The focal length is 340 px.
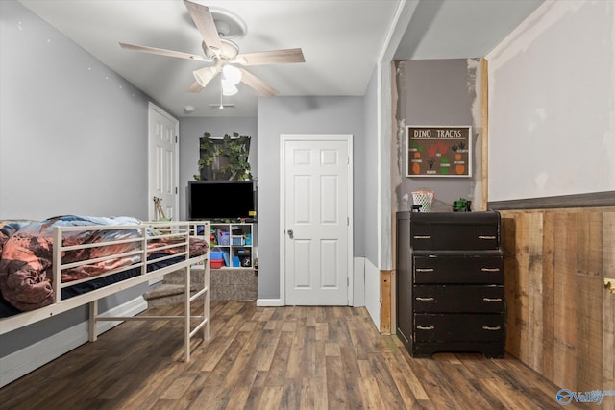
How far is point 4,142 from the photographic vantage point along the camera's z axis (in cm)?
225

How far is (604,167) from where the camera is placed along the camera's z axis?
1.93 m

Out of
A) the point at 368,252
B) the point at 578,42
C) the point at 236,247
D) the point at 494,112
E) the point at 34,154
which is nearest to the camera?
the point at 578,42

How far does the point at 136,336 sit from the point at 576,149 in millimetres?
3676

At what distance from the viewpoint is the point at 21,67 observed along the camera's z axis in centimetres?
238

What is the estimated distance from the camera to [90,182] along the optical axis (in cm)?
311

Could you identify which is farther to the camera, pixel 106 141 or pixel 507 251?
pixel 106 141

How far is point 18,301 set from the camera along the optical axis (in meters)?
1.25

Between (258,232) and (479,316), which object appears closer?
(479,316)

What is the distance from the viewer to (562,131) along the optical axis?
2.23 metres

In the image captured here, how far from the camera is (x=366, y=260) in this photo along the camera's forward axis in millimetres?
4023

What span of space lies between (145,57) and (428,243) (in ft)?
9.72

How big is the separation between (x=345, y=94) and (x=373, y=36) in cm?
136

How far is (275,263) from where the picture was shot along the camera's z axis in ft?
13.7

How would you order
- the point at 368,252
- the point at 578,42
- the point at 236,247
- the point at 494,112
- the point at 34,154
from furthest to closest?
1. the point at 236,247
2. the point at 368,252
3. the point at 494,112
4. the point at 34,154
5. the point at 578,42

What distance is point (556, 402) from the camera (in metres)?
1.99

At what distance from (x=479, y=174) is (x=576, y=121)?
1.10 meters

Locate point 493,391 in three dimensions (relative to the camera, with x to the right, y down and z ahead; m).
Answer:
(1.15, 1.15, 2.12)

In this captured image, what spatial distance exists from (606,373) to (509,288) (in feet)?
3.05

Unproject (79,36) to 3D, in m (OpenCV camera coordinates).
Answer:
(-1.83, -1.36, 2.77)

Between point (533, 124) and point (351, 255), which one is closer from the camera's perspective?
point (533, 124)

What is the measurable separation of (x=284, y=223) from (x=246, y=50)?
1981mm

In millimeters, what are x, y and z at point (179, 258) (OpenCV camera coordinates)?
(-1003, 421, 2693)
